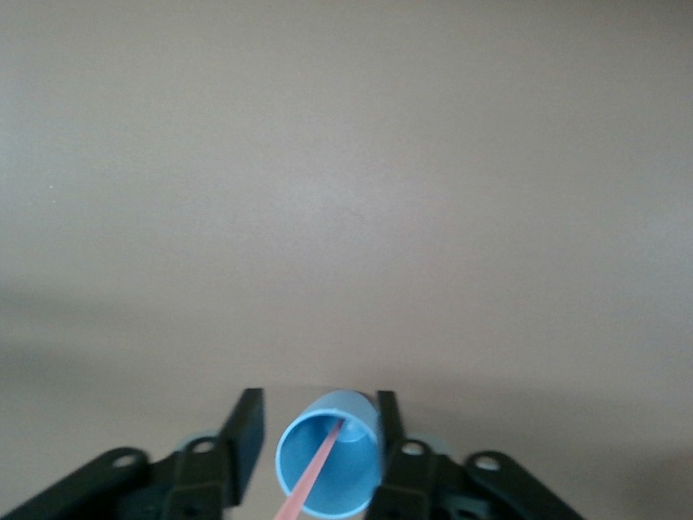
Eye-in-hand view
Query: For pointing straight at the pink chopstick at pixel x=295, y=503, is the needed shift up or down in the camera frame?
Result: down
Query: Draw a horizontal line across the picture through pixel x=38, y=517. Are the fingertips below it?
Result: no
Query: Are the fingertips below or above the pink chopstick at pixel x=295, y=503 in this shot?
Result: above
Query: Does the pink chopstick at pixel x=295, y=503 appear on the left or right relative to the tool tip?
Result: left
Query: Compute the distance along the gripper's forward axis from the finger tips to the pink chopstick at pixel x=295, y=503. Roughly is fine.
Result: approximately 2 inches
